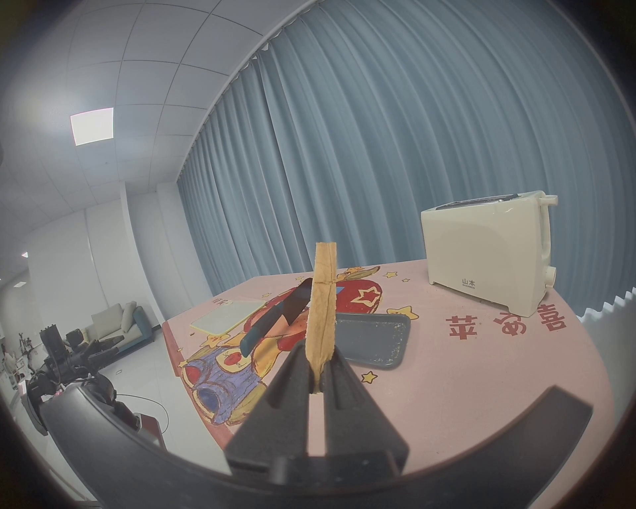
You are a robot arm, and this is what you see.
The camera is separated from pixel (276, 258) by 166.0 cm.
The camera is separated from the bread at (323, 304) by 8.0 cm.
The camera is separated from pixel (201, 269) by 329.3 cm.
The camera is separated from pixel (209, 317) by 52.6 cm.
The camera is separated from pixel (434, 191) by 79.3 cm.
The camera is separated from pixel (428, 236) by 30.9 cm.
